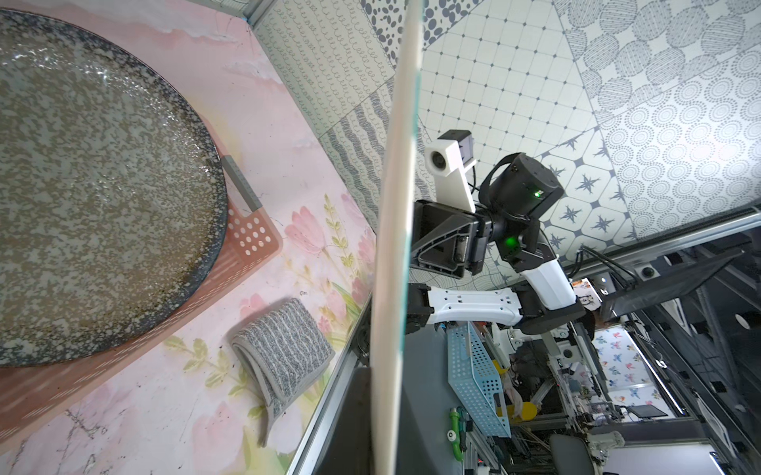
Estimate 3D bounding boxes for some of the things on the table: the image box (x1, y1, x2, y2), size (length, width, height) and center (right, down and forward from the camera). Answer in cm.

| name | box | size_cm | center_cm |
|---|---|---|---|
| gray folded cloth | [231, 298, 335, 445] | [13.5, 11.5, 4.0] | [-13.9, 16.7, 39.5] |

